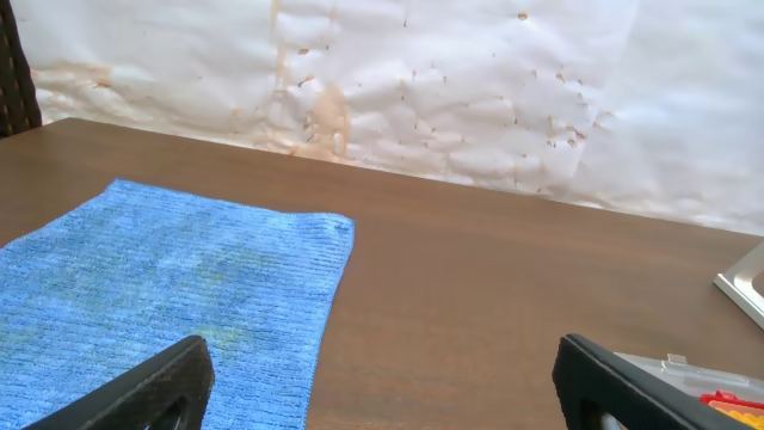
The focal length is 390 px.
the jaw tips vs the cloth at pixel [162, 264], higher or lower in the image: lower
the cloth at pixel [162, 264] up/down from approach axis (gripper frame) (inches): down 5.0
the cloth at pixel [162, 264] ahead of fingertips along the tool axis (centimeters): 21.8
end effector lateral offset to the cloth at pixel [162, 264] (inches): left 8.3
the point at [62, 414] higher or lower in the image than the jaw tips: lower
